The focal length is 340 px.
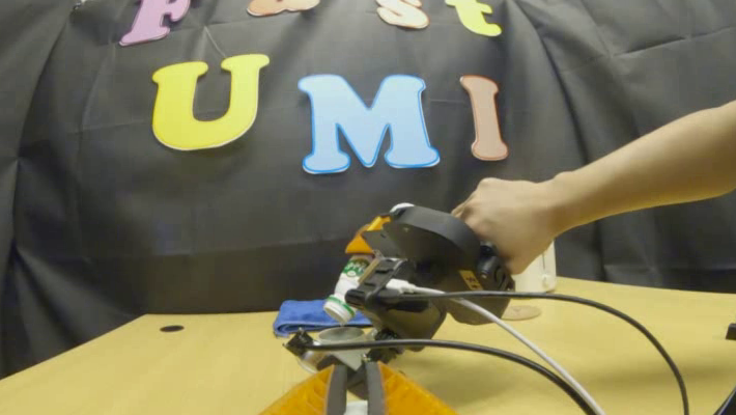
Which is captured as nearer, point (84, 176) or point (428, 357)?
point (428, 357)

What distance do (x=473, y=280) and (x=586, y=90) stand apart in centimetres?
110.2

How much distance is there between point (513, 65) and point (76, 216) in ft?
5.210

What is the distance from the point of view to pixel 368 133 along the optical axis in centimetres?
90.3

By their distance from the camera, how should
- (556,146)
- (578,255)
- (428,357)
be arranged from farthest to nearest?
(556,146) → (578,255) → (428,357)

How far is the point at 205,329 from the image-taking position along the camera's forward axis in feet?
2.083

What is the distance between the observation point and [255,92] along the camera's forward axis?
0.861m

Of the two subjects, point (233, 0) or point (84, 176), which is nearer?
point (84, 176)

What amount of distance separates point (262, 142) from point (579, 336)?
868 mm

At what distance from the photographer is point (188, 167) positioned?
2.591 ft

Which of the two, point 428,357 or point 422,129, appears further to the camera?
point 422,129

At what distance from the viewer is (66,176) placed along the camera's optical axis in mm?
688

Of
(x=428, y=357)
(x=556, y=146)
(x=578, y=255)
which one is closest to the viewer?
(x=428, y=357)

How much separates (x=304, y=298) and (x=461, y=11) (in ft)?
4.385

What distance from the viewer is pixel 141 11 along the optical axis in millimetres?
841

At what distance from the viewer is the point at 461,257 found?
262mm

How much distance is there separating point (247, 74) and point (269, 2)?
407 millimetres

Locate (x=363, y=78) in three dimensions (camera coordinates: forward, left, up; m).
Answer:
(0.944, 0.010, 0.449)

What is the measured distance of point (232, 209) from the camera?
800 mm

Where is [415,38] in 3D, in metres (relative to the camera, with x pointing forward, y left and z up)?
(1.015, -0.172, 0.671)

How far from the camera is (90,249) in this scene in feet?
2.263

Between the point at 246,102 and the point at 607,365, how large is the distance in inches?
40.34

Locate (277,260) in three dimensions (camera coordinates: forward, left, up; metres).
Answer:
(0.810, 0.231, -0.153)
